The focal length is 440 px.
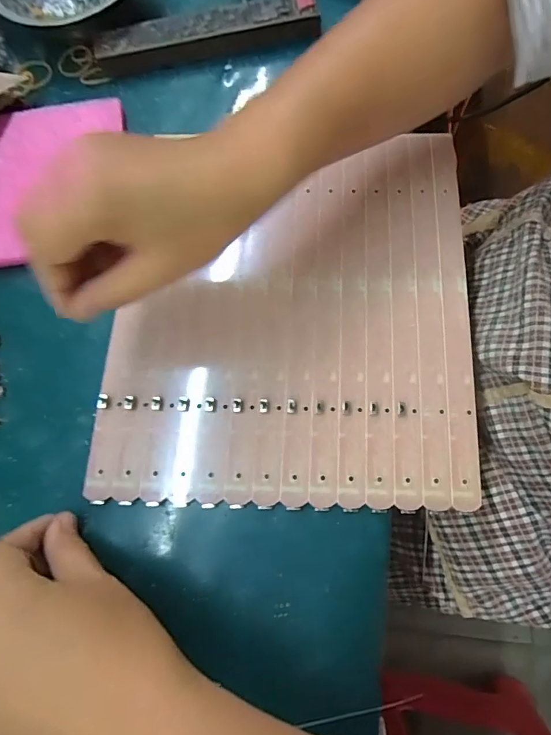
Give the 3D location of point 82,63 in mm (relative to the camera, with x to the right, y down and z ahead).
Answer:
(-169, -274, 415)

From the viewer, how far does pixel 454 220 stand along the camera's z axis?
307 mm

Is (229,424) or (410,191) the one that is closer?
(229,424)

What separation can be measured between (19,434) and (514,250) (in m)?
0.374

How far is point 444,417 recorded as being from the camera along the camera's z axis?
0.264 meters

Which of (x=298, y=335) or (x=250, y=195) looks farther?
(x=298, y=335)

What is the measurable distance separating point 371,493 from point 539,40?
11.08 inches

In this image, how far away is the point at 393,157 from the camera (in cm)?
32.4

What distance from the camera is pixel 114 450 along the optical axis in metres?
0.289

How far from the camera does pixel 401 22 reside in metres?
0.235

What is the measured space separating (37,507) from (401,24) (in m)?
0.356

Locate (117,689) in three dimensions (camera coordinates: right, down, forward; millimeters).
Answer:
(-65, 138, 195)

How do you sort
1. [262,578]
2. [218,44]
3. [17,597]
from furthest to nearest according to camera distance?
1. [218,44]
2. [262,578]
3. [17,597]

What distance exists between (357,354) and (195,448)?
119mm

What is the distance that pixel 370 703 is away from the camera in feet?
0.754

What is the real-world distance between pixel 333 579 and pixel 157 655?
9.8 cm

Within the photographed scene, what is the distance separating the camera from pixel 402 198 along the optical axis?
12.56 inches

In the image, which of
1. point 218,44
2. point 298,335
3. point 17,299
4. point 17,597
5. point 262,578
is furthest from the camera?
point 218,44

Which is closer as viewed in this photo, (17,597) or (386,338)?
(17,597)

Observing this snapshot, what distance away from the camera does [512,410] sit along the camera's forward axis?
0.945 feet

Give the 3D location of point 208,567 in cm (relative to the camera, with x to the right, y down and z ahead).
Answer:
(-3.7, 11.8, 26.4)

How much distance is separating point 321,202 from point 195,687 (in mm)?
303

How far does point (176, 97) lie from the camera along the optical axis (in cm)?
38.7
